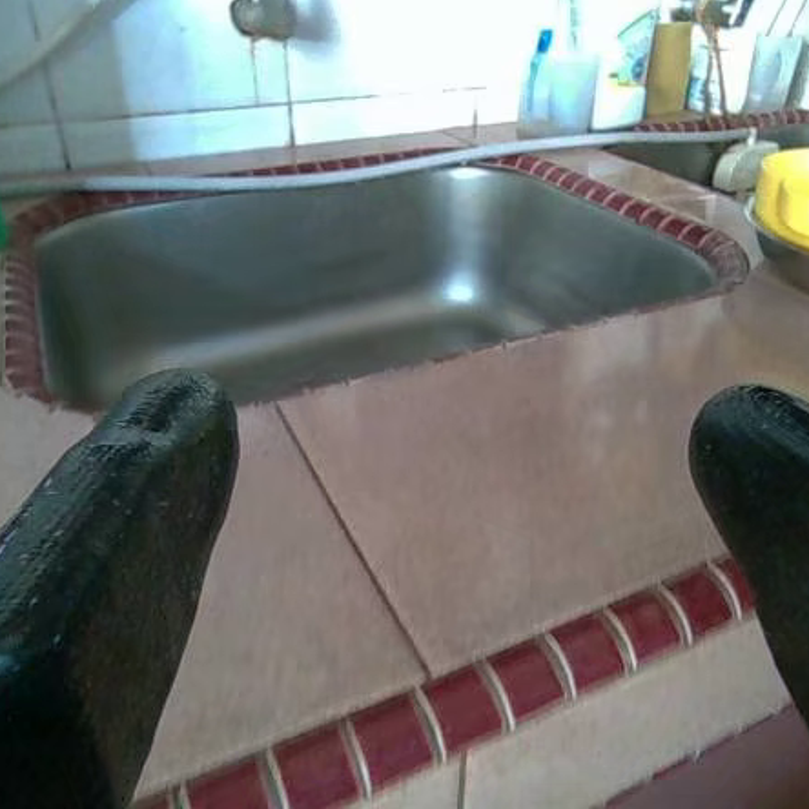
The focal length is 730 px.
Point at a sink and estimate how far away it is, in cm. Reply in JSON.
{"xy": [359, 272], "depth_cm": 66.9}
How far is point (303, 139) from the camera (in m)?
0.687
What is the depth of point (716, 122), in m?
0.803
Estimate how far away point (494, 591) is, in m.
0.220
